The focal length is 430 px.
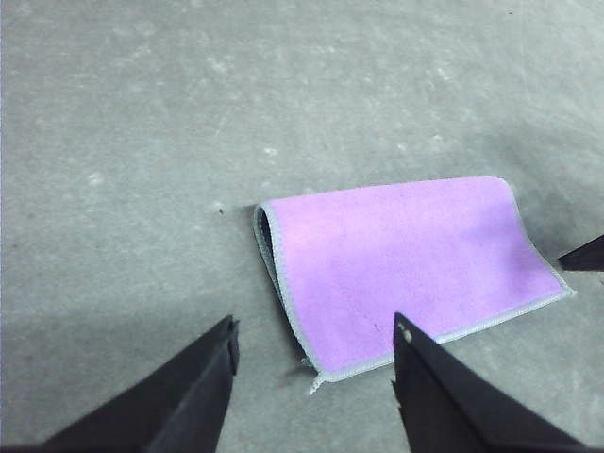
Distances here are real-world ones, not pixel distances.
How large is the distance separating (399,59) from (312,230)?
0.843 feet

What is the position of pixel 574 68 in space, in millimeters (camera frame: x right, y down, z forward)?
(362, -219, 600)

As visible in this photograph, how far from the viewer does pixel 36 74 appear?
29.9 cm

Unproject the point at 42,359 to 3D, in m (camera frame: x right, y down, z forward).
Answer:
(-0.141, 0.069, 0.224)

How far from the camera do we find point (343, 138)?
14.81 inches

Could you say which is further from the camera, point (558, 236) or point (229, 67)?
point (558, 236)

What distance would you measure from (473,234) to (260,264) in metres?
0.189

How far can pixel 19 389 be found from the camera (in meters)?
0.214

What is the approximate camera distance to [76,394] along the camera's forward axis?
0.222 m

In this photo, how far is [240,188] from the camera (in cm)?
31.5

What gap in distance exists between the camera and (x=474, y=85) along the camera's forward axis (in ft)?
1.604

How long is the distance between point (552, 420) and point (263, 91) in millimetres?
343

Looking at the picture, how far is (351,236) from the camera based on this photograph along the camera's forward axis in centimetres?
31.8

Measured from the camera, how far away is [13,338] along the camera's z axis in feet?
0.732

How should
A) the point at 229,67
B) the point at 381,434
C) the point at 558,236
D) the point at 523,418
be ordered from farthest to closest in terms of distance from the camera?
the point at 558,236 → the point at 229,67 → the point at 381,434 → the point at 523,418

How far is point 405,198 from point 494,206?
96mm

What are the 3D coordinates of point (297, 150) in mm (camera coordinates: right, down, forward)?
(-13, -62, 352)

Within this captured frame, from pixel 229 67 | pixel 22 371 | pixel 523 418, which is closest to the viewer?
pixel 523 418

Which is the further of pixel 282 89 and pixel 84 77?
pixel 282 89

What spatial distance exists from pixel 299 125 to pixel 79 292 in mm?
210

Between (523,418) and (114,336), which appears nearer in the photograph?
(523,418)

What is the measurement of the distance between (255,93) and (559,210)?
12.71 inches

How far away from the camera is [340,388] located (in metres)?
0.272
